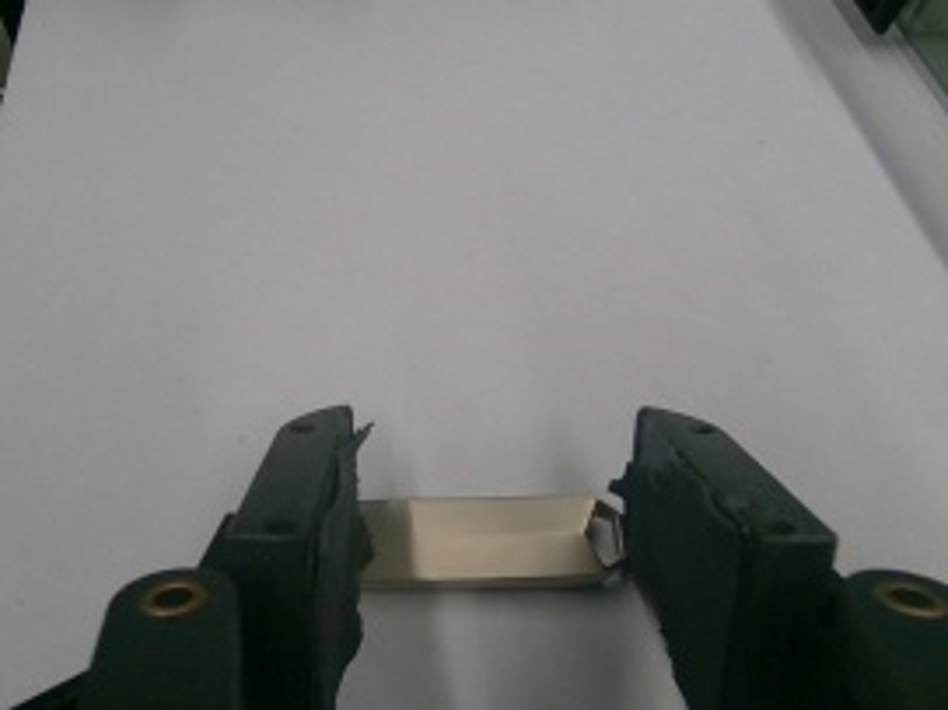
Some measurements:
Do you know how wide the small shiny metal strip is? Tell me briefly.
Best guess: 1 centimeter.
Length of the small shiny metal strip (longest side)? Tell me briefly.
Maybe 3 centimeters.
